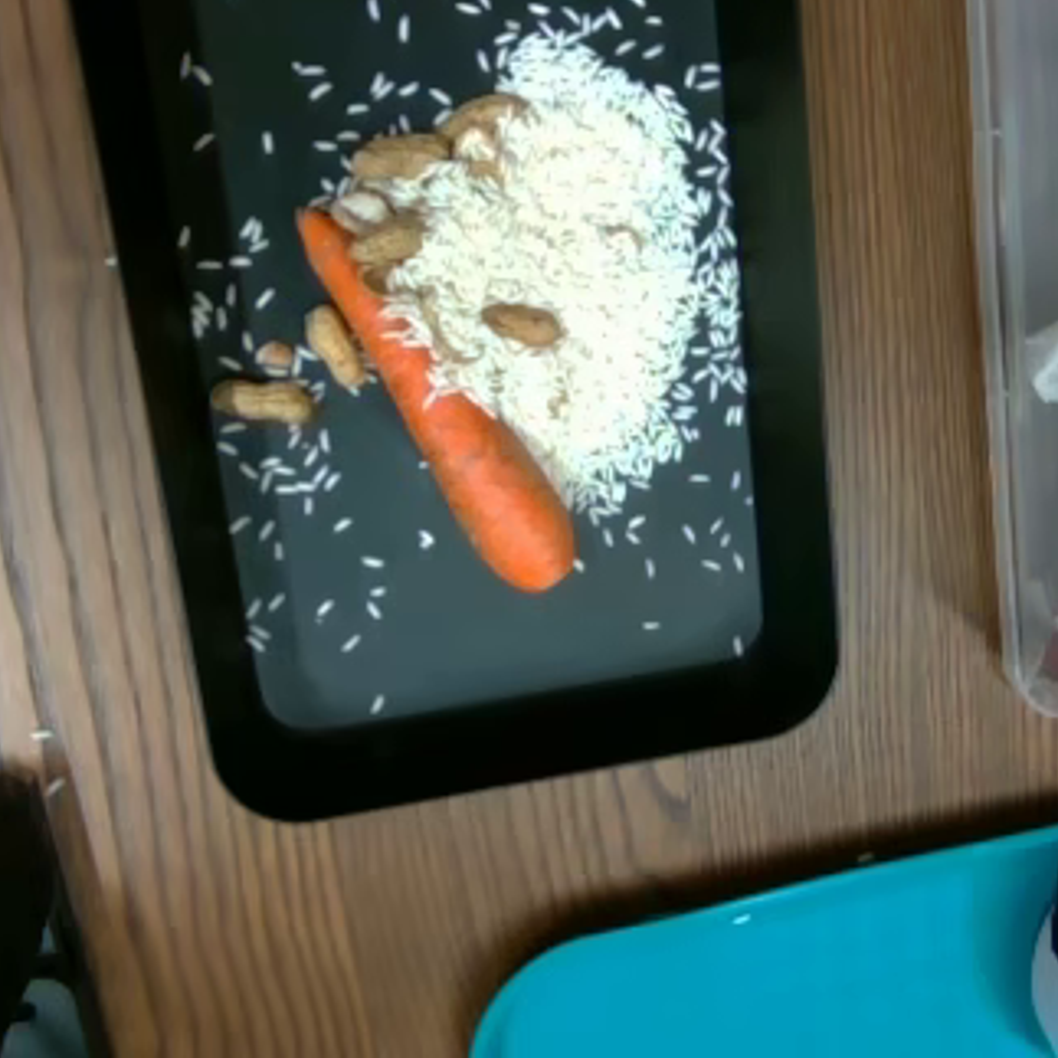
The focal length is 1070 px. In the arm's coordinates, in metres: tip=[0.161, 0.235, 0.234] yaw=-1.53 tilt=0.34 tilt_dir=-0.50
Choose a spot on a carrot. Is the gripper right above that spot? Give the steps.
Carrot: pixel (506, 506)
Spot straight below the gripper: (414, 455)
Error right in the image ≈ 0.025 m
Error up in the image ≈ -0.012 m
Image right, in the arm's axes = (cos(yaw), sin(yaw)) = (cos(-1.53), sin(-1.53)) = (0.041, -0.999)
Image up, in the arm's axes = (-sin(yaw), cos(yaw)) = (0.999, 0.041)
Move = error right × image right + error up × image up = 0.025 × (0.041, -0.999) + (-0.012) × (0.999, 0.041) = (-0.011, -0.025) m
New position = tip + move = (0.161, 0.235) + (-0.011, -0.025) = (0.150, 0.210) m
Length of the move = √((-0.011)² + (-0.025)²) = 0.027 m
Lined up (within 0.02 m)? 0.027 ≥ 0.02, so no
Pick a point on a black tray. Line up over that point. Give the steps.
Black tray: pixel (499, 686)
Spot straight below the gripper: (414, 455)
Error right in the image ≈ 0.026 m
Error up in the image ≈ -0.076 m
Image right, in the arm's axes = (cos(yaw), sin(yaw)) = (cos(-1.53), sin(-1.53)) = (0.041, -0.999)
Image up, in the arm's axes = (-sin(yaw), cos(yaw)) = (0.999, 0.041)
Move = error right × image right + error up × image up = 0.026 × (0.041, -0.999) + (-0.076) × (0.999, 0.041) = (-0.075, -0.029) m
New position = tip + move = (0.161, 0.235) + (-0.075, -0.029) = (0.086, 0.206) m
Length of the move = √((-0.075)² + (-0.029)²) = 0.080 m
Already lined up (within 0.02 m)? 0.080 ≥ 0.02, so no
